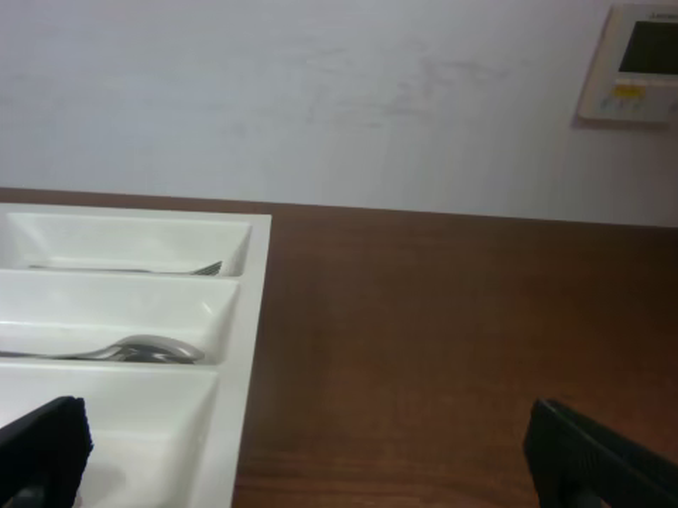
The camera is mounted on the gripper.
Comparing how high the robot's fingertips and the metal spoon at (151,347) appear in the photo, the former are lower.
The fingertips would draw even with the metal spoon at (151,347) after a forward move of 22 centimetres.
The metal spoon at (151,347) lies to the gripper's left.
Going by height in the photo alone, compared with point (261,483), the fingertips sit higher.
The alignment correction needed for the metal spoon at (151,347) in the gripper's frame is 12 centimetres to the left and 15 centimetres down.
